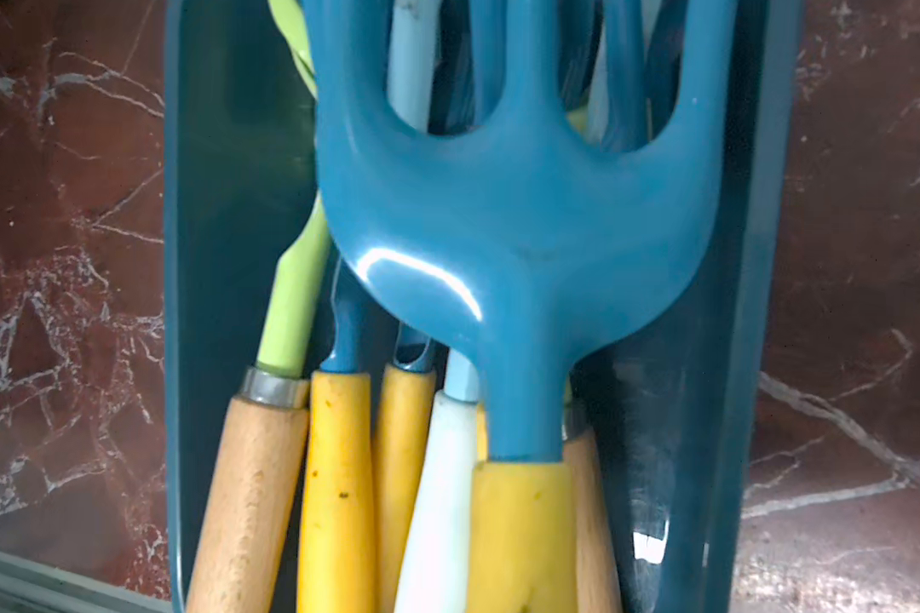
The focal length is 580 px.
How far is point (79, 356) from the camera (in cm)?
29.3
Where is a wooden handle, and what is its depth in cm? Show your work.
Location: (261, 442)
Edge pixels: (200, 537), (280, 554)
Size in pixels = sqrt((280 - 200)**2 + (554 - 537)**2) = 82 px
Actual size ~ 2.3 cm
Distance = focal length * actual size / size in pixels = 580 * 2.3 / 82 = 16.3 cm
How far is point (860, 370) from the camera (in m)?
0.167
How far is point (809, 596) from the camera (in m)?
0.177
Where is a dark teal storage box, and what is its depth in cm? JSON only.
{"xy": [664, 388], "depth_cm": 18.3}
